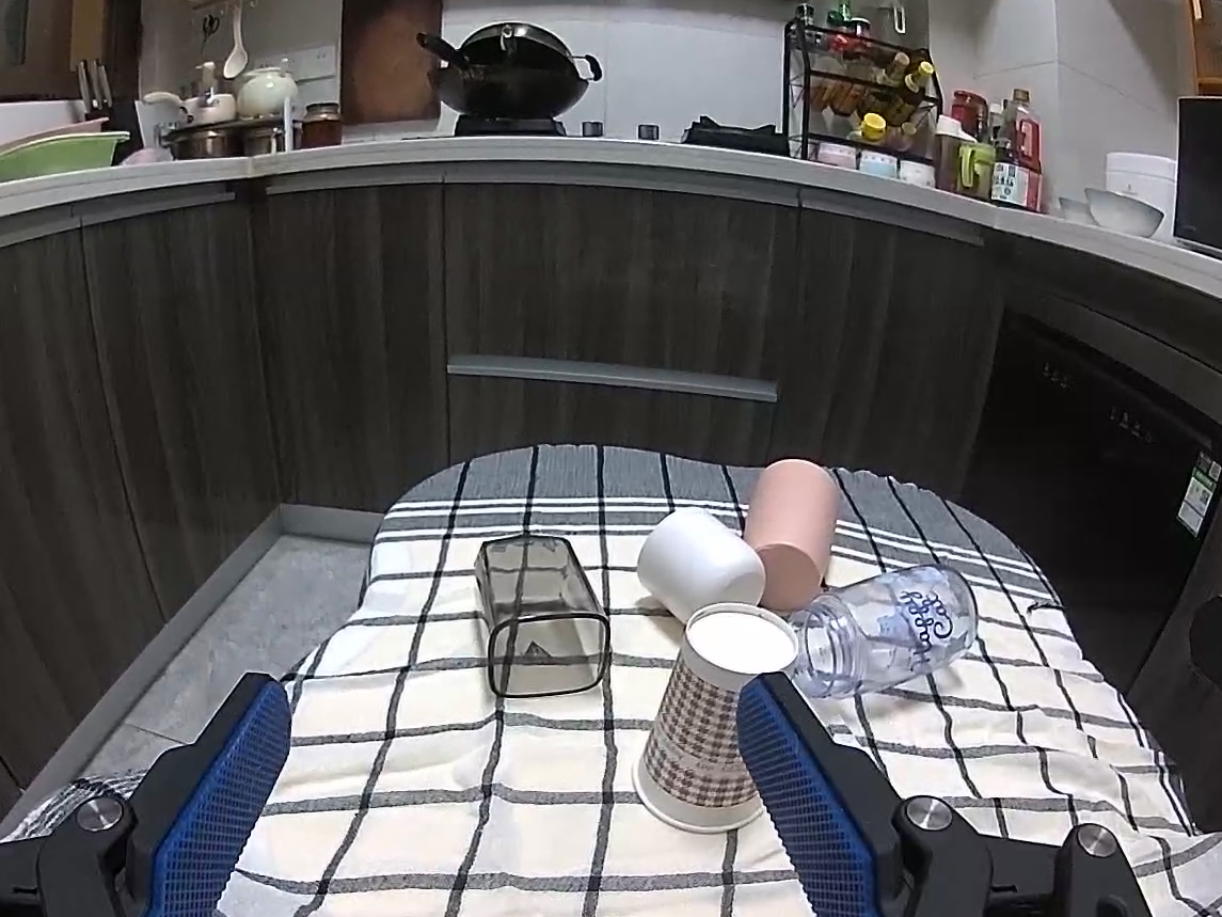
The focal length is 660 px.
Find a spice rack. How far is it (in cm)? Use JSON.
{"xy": [831, 67], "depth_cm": 107.6}
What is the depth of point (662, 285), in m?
1.035
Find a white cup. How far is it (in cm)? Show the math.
Location: (695, 564)
Edges: (668, 608), (735, 532)
Size in pixels = √((735 - 668)² + (608 - 532)²) = 101 px
Real size ≈ 6.5 cm
Depth = focal length · real size / size in pixels = 660 · 6.5 / 101 = 42.5 cm
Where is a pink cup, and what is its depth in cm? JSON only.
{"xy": [796, 501], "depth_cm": 44.8}
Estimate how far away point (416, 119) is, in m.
1.444
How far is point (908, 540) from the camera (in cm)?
51.9
